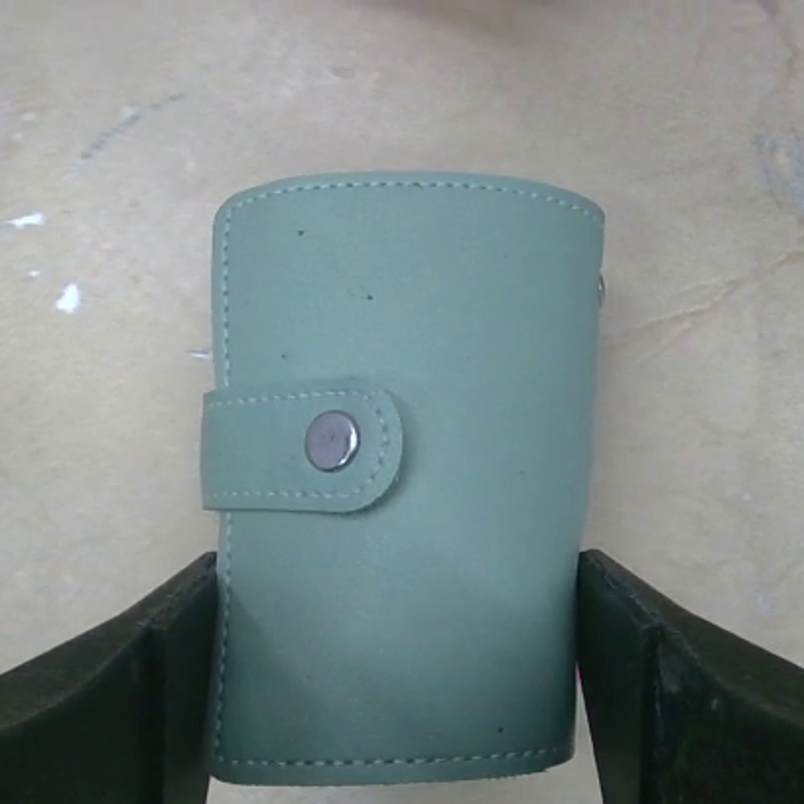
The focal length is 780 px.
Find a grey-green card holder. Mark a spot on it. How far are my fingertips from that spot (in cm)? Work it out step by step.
Where the fingertips would meet: at (403, 565), depth: about 15.0 cm
Grey-green card holder: at (397, 395), depth: about 12.5 cm
Ahead = object depth - fingertip depth = 12.5 - 15.0 = -2.5 cm
Right of the fingertips: about -0.1 cm
Down from the fingertips: about -3.0 cm
Straight-line distance = sqrt(ahead^2 + right^2 + down^2) = sqrt((-2.5)^2 + (-0.1)^2 + (-3.0)^2) = 3.9 cm
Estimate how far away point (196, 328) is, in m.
0.194
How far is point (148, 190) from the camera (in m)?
0.191
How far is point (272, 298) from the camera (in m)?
0.134
